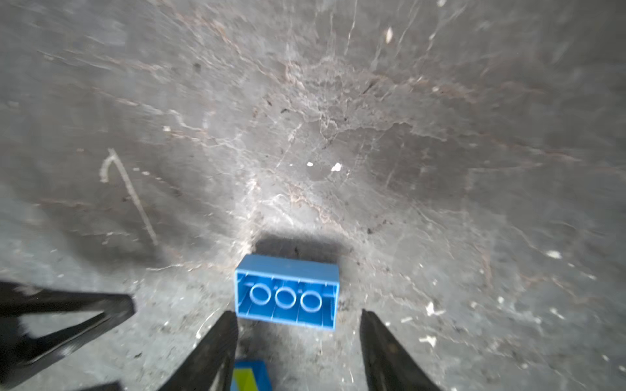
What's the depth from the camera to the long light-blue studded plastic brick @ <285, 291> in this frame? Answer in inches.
About 5.5in.

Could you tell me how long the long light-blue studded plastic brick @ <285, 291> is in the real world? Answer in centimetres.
It's 6.2cm long.

